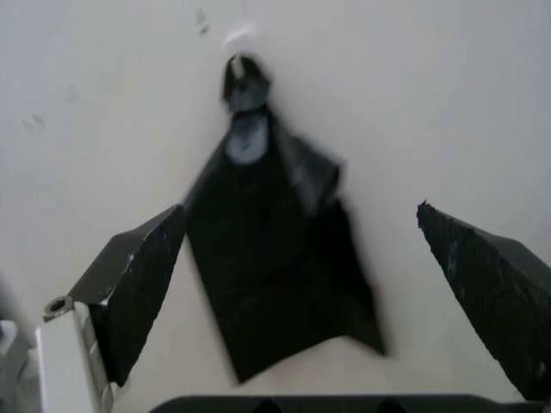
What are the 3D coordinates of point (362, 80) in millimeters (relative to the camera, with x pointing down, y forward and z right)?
(-135, 391, 125)

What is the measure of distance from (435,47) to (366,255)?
0.811ft

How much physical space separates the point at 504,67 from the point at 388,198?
185mm

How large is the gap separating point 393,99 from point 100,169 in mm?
533

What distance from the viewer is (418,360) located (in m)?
0.508

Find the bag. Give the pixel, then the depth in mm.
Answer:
[275, 259], 469 mm

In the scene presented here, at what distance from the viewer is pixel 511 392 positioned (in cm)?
48.4

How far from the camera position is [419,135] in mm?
394

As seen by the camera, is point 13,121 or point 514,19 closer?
point 514,19

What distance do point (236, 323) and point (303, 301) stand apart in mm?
127

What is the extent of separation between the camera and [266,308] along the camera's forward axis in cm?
50.8

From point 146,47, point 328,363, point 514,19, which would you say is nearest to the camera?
point 514,19

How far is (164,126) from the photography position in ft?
1.589

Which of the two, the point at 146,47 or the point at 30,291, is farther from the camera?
the point at 30,291

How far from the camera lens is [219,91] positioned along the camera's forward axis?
444mm

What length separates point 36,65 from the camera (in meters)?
0.506

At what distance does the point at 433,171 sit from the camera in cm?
40.5

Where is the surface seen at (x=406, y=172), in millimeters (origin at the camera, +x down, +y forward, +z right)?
(-40, 414, 197)
